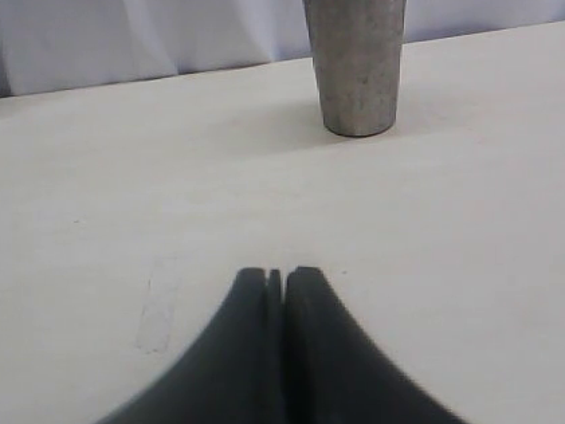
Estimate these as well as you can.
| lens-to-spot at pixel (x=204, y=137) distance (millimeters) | 566 |
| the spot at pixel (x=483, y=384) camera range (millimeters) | 330 |
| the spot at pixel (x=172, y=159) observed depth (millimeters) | 543 |
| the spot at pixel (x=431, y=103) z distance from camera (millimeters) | 570 |
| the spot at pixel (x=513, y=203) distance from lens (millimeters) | 444 |
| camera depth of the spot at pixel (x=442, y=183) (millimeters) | 472 |
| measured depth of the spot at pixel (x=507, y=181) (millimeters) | 464 |
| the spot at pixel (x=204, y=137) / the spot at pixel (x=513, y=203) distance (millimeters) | 260 |
